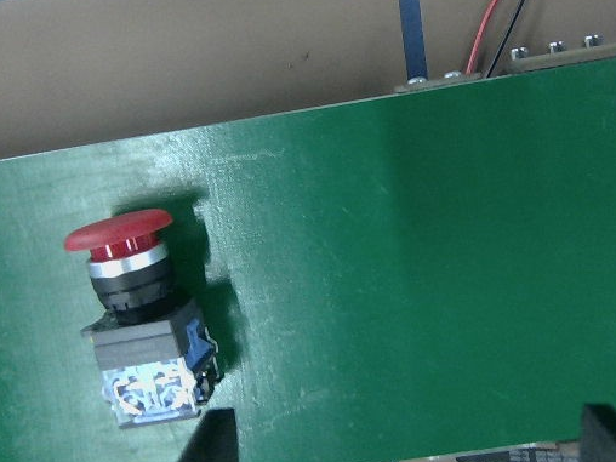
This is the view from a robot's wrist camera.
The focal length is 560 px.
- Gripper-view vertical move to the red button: up
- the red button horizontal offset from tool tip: left 10.4 centimeters
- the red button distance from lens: 21.3 centimeters
